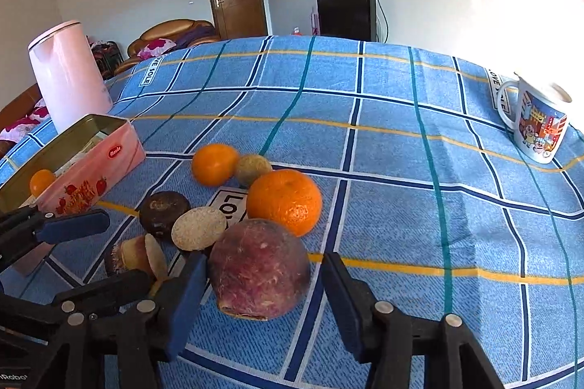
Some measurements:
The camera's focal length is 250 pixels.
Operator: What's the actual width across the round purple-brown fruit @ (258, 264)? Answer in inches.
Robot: Maybe 1.8 in.
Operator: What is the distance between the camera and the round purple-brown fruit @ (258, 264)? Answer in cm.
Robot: The depth is 10.0 cm.
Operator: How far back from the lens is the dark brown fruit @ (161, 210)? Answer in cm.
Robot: About 16.3 cm.
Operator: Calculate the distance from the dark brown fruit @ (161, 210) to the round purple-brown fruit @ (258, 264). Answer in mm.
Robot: Straight line: 94 mm.
